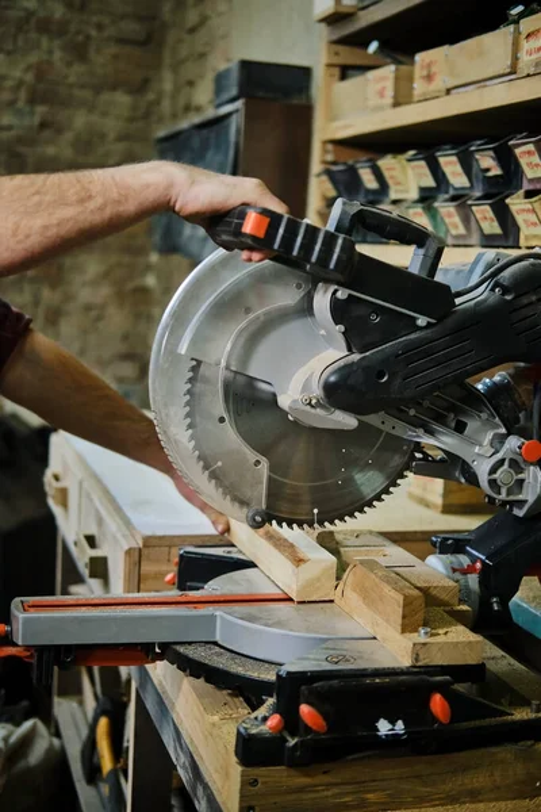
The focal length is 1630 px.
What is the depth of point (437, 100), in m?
2.385
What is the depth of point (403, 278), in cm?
170.3
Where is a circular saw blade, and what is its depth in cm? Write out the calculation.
Location: (245, 409)
Edge pixels: (188, 279), (329, 523)
Size in the image = √((329 − 188)² + (523 − 279)²) = 282 px
Physical size ≈ 30.6 cm
Depth = focal length × physical size ÷ size in the image = 1630 × 30.6 ÷ 282 = 176.9 cm
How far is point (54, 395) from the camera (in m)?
2.410
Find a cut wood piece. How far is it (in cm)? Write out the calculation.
Location: (410, 644)
Edge pixels: (336, 593), (479, 662)
Size in the image = √((479 − 336)² + (662 − 593)²) = 159 px
Physical size ≈ 16.4 cm
Depth = focal length × physical size ÷ size in the image = 1630 × 16.4 ÷ 159 = 168.1 cm
